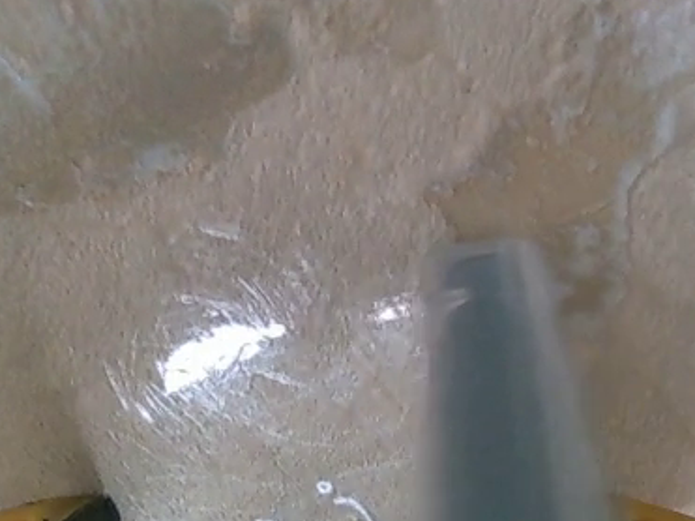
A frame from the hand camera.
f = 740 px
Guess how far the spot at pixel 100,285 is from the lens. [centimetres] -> about 7.3 cm
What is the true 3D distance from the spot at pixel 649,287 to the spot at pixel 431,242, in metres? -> about 0.024 m
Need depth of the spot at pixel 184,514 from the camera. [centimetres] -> about 9.1 cm
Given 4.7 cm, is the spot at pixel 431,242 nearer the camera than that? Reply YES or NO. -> NO
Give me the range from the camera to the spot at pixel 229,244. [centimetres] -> about 7.2 cm
